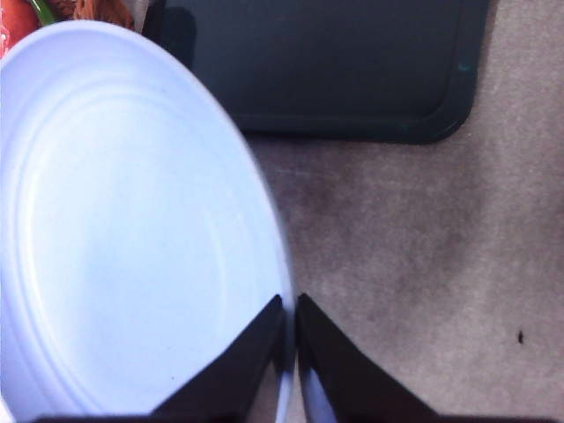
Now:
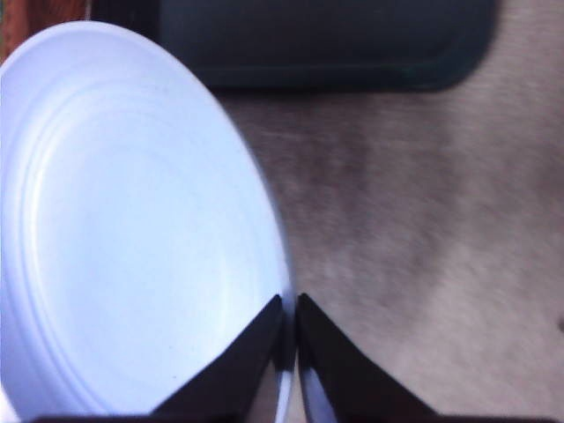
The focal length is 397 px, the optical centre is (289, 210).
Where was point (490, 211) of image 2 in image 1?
[464, 241]
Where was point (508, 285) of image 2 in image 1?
[478, 305]
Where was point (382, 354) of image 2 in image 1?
hidden
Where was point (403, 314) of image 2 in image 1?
[387, 329]
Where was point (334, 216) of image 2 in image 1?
[333, 241]
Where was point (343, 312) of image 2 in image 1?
hidden
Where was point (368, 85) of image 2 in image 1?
[369, 135]
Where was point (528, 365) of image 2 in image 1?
[494, 376]
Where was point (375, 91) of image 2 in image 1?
[375, 140]
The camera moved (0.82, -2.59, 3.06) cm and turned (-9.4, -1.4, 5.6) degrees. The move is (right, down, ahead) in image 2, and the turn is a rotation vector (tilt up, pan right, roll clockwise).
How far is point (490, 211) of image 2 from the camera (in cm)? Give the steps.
Same point in image 1: (464, 241)
Lens distortion: small
With the camera's turn undone = (464, 241) rotated by (9.4, 1.4, -5.6) degrees = (476, 158)
Disparity in y = 158 - 211 = -53 px
Pixels from centre = 158 - 210 = -52 px
Depth = (focal length * move down - pixels from centre * move ahead) / disparity = (397 * (-2.59) - (-52) * 3.06) / (-53) = (-1028.23 - (-159.12)) / (-53) = -869.11 / (-53) = 16.4 cm
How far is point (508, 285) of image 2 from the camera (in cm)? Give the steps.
Same point in image 1: (478, 305)
Lens distortion: small
With the camera's turn undone = (478, 305) rotated by (9.4, 1.4, -5.6) degrees = (491, 220)
Disparity in y = 220 - 285 = -65 px
Pixels from centre = 220 - 210 = 10 px
Depth = (focal length * move down - pixels from centre * move ahead) / disparity = (397 * (-2.59) - 10 * 3.06) / (-65) = (-1028.23 - 30.6) / (-65) = -1058.83 / (-65) = 16.3 cm
